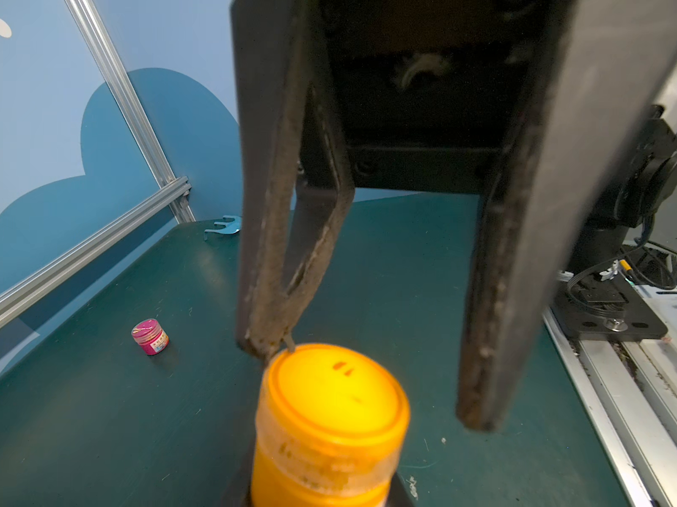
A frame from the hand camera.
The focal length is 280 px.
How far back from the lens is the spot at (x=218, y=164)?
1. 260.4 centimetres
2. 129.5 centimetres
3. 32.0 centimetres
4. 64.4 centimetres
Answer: 4. 64.4 centimetres
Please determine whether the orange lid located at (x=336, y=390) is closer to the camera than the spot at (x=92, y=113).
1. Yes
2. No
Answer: 1. Yes
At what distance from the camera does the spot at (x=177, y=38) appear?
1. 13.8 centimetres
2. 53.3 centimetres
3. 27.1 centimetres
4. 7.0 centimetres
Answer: 2. 53.3 centimetres
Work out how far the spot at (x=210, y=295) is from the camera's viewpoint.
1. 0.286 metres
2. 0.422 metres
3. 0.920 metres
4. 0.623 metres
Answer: 2. 0.422 metres
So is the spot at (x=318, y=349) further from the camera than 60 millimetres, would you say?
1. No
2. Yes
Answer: 2. Yes
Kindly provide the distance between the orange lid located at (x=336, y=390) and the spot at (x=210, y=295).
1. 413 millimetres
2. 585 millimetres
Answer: 1. 413 millimetres
